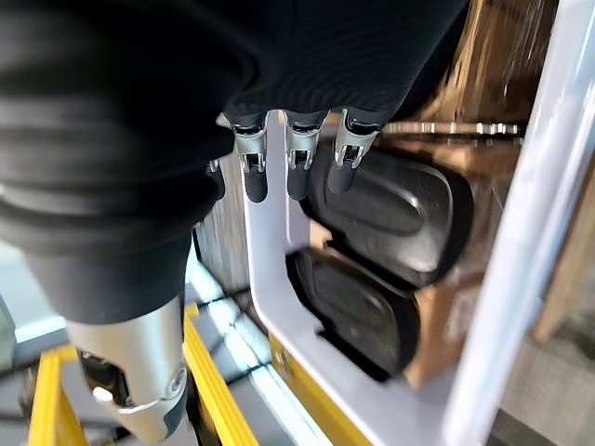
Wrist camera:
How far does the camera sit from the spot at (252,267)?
0.566 m
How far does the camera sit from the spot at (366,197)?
0.372 m
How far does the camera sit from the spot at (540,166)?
0.199 m
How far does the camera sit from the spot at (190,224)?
0.064 m
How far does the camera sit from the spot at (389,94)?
0.082 m
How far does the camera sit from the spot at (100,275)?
0.060 m
